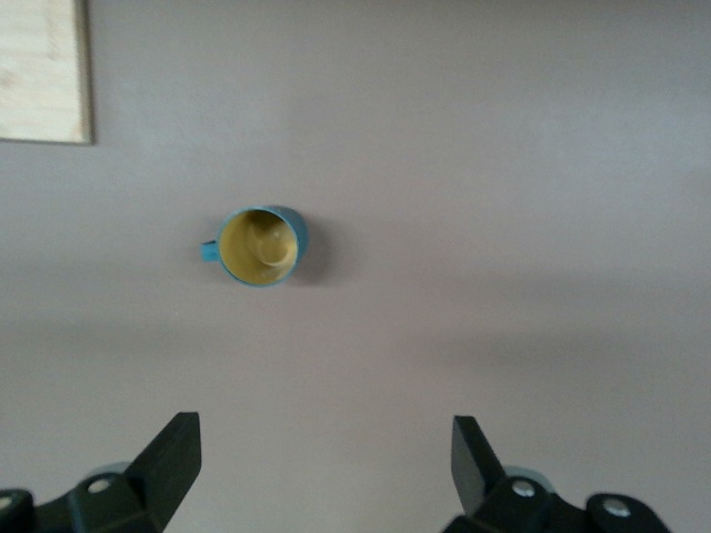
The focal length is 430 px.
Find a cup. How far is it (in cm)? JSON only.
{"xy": [260, 244], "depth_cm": 52.3}
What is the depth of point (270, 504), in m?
0.595
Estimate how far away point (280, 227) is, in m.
0.519
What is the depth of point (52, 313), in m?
0.548
